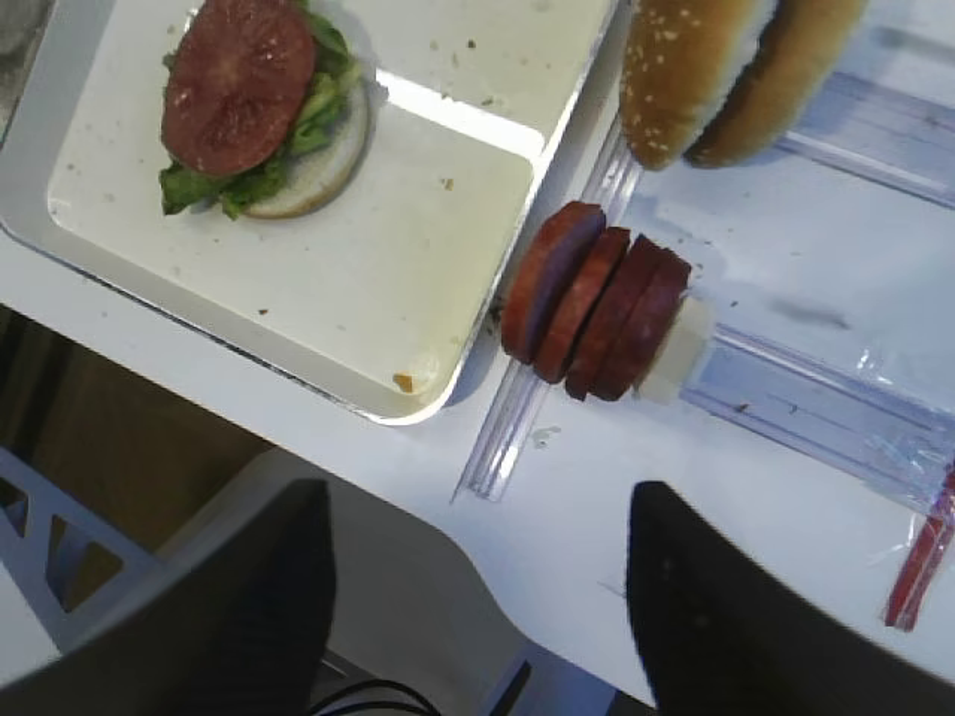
Which horizontal and vertical shift centers the end effector on the tomato slice @ [243, 66]? Use cm. Tell me briefly. Answer: That's 9.7 centimeters left and 6.6 centimeters up.
How far into the scene is the tomato slice @ [243, 66], counting from the camera? Use cm. Tell me briefly. Answer: Around 30.6 centimeters.
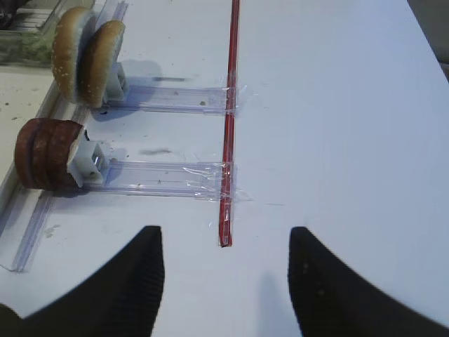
How far into the scene is the red strip @ [225, 221], counting from the camera? Use cm. Tell me briefly. Answer: Around 31.1 centimeters.
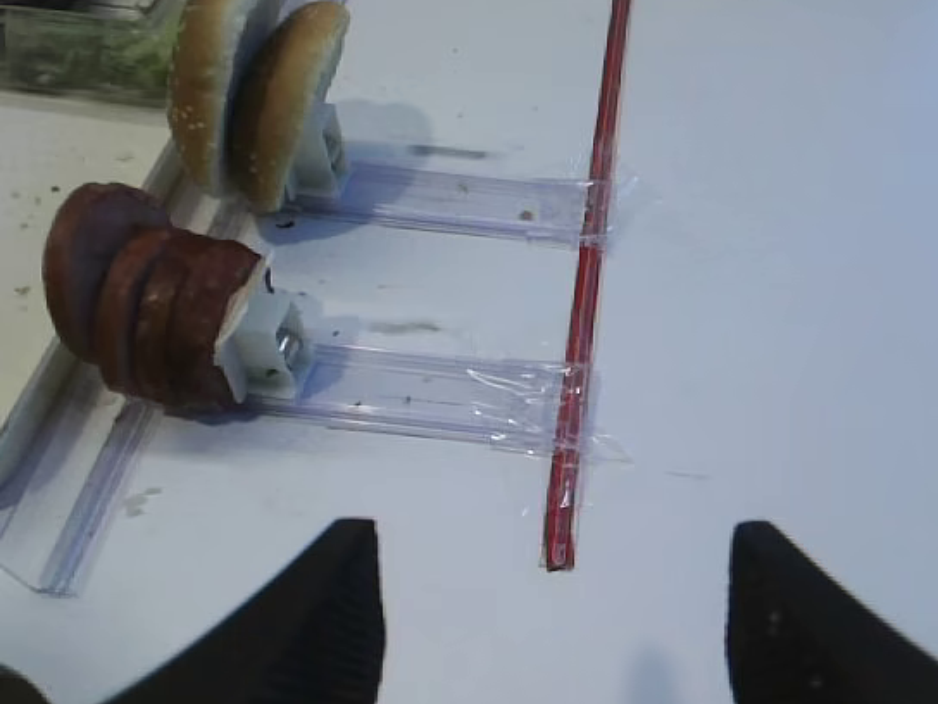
How far into the scene is the red strip @ [604, 154], counting from the camera? Use cm. Tell me briefly. Answer: Around 42.7 centimeters.
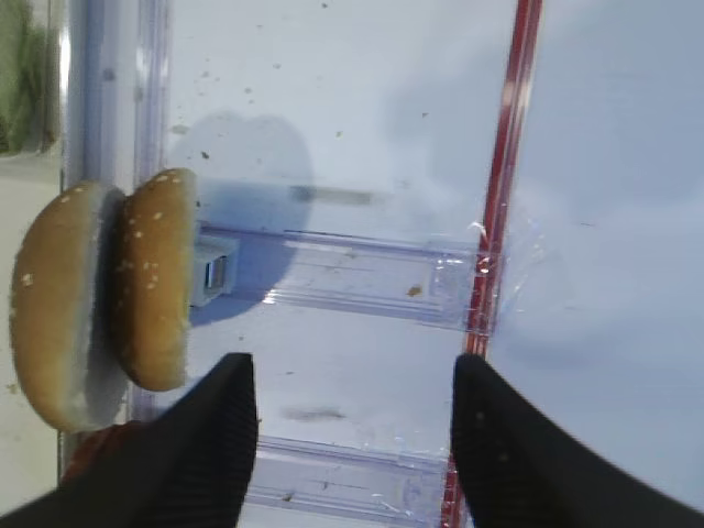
How far into the scene is the red strip @ [521, 55], counting from the camera? Use cm. Tell me briefly. Answer: Around 23.4 centimeters.
